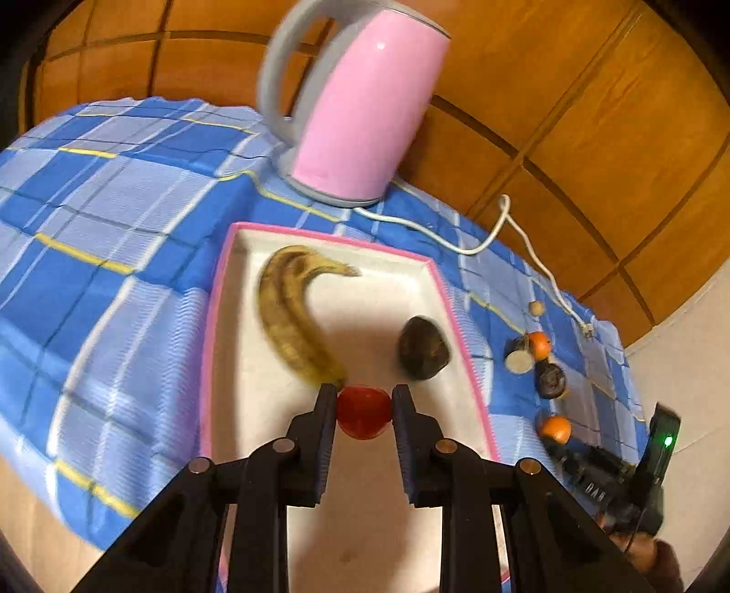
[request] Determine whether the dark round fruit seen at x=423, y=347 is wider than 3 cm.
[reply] yes
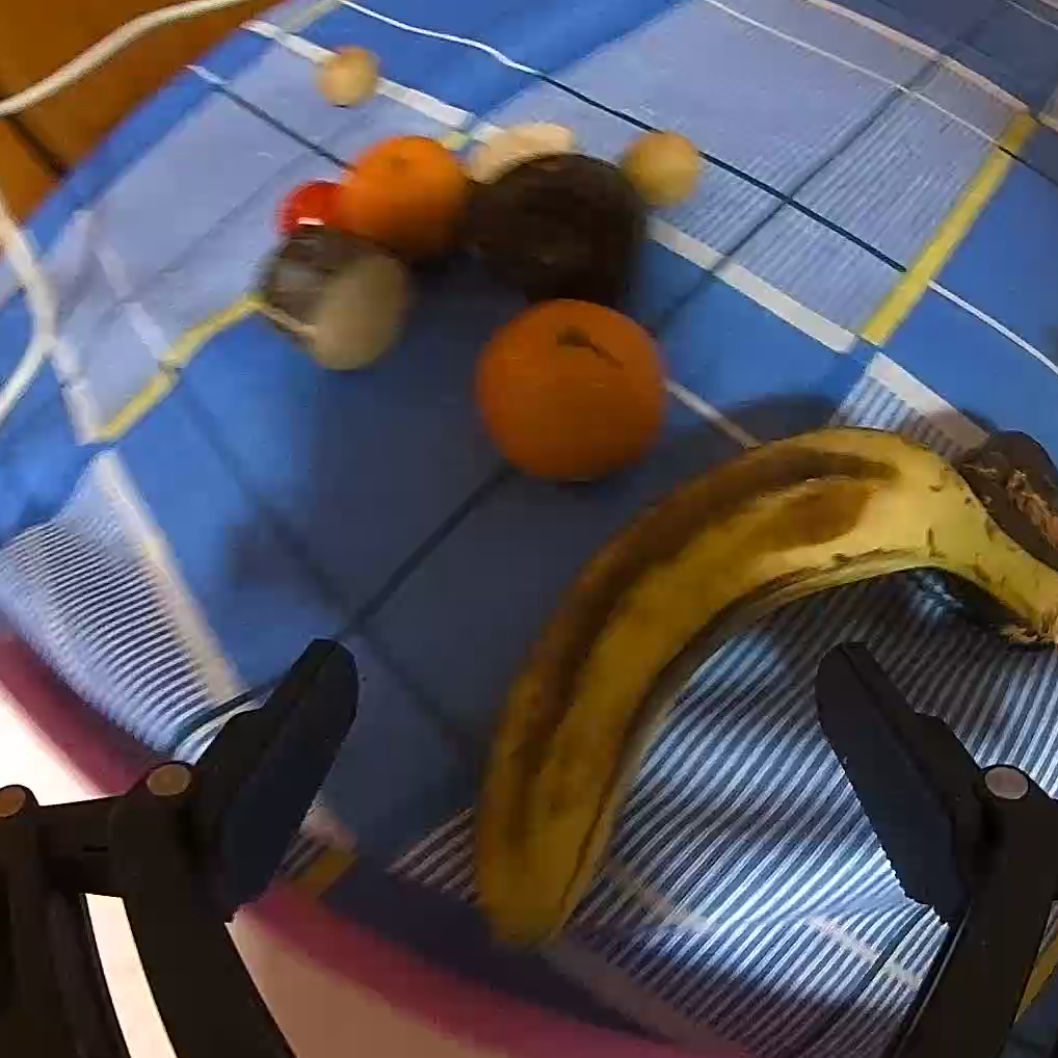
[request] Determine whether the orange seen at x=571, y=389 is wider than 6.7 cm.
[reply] no
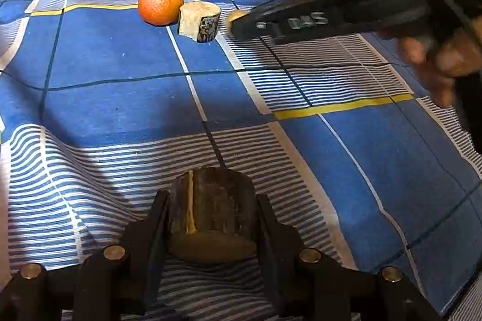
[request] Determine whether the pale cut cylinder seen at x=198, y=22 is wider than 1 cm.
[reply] yes
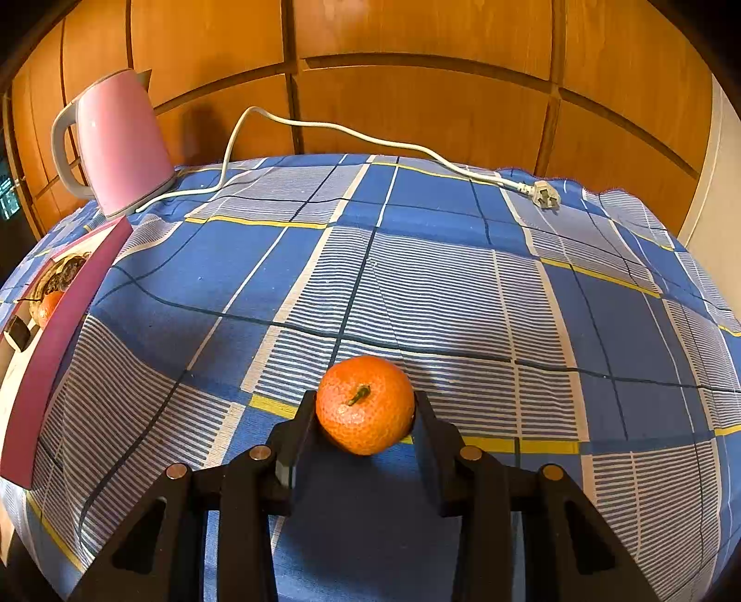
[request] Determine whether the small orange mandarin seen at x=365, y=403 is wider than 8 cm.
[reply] no
